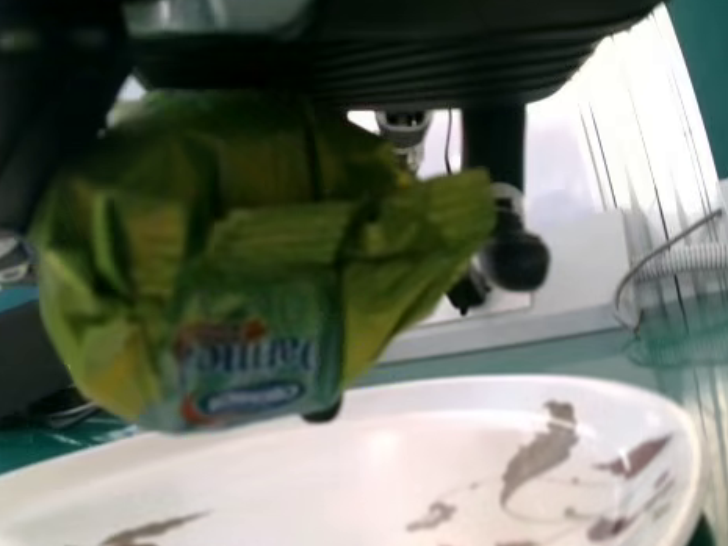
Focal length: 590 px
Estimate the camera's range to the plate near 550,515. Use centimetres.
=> Its depth is about 14.2 centimetres.
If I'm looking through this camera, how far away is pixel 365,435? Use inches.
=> 11.3 inches.
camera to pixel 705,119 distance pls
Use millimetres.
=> Maybe 501 millimetres.
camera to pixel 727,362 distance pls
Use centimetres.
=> Approximately 27.9 centimetres.
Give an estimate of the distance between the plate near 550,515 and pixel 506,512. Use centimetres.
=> Best guess: 1.4 centimetres.
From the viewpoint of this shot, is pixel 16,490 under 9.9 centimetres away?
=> no
